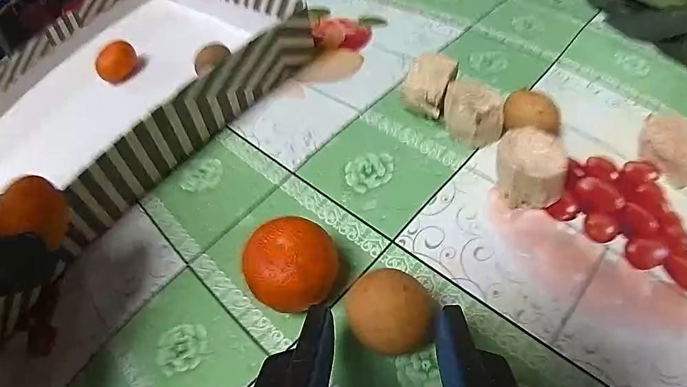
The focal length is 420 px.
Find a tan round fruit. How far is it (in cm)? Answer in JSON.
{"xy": [390, 312], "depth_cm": 11.4}
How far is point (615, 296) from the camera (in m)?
0.132
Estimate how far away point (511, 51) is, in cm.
22.0
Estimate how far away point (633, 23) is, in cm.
22.1
